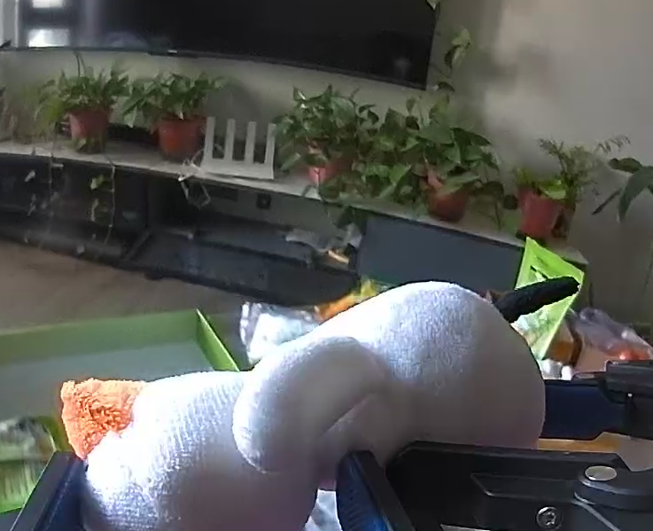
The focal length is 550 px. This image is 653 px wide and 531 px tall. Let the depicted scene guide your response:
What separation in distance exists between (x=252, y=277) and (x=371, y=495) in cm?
155.1

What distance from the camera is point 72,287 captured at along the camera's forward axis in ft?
5.345

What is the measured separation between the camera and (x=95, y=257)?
5.751 feet

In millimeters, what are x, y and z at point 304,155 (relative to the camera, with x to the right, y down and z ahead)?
(-57, -316, 1556)

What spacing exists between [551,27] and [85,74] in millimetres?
1584

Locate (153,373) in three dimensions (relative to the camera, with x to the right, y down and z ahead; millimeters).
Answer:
(-159, 100, 483)

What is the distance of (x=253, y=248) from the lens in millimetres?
1688

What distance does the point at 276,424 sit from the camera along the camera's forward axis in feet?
0.321

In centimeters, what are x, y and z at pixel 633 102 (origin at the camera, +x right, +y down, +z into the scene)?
(104.2, -55.1, 155.8)

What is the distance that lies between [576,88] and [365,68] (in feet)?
2.268

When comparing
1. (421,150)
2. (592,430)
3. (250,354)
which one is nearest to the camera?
(592,430)

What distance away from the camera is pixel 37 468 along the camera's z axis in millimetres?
295

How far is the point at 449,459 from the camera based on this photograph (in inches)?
4.35

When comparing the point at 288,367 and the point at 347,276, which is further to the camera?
the point at 347,276

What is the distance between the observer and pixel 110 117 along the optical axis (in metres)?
1.667

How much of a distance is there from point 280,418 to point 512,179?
160.6cm

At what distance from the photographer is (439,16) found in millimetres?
1560

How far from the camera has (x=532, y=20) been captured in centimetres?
153.6

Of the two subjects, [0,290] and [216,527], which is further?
[0,290]

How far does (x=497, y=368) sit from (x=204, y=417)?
0.072 m

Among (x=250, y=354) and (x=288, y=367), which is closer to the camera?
(x=288, y=367)

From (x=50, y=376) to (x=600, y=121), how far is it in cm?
173.8

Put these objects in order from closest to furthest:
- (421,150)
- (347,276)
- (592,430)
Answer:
(592,430), (421,150), (347,276)
